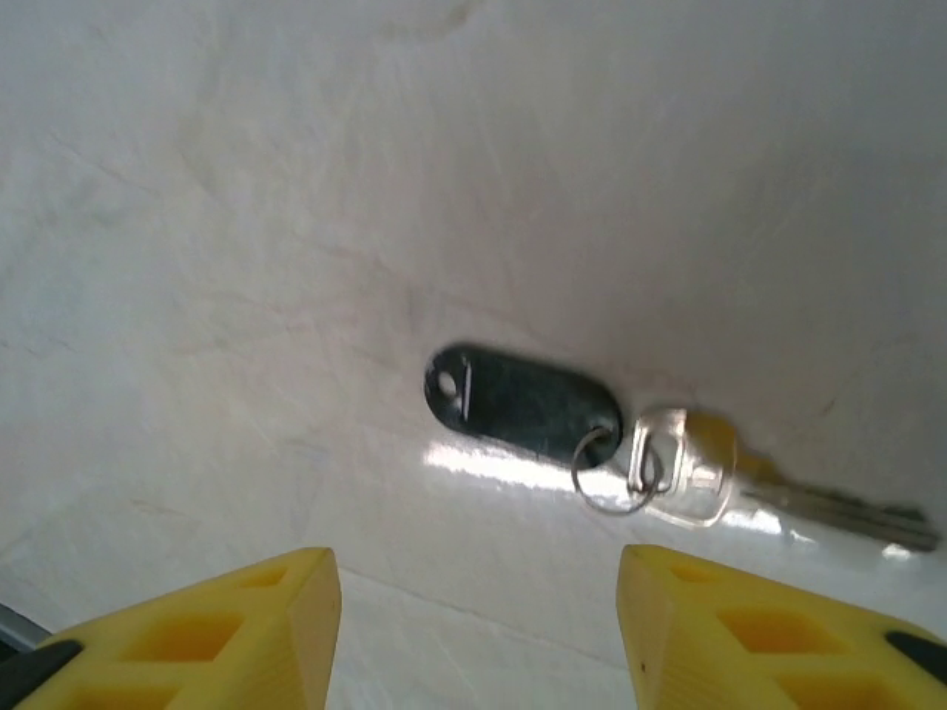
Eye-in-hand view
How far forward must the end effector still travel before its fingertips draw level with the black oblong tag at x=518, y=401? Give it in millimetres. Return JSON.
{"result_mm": 46}

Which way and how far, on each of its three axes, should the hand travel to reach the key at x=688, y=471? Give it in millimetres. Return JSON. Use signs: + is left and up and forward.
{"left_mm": -43, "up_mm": 0, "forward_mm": 27}

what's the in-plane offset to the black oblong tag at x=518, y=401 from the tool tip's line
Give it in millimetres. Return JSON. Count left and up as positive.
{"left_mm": -10, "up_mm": 5}

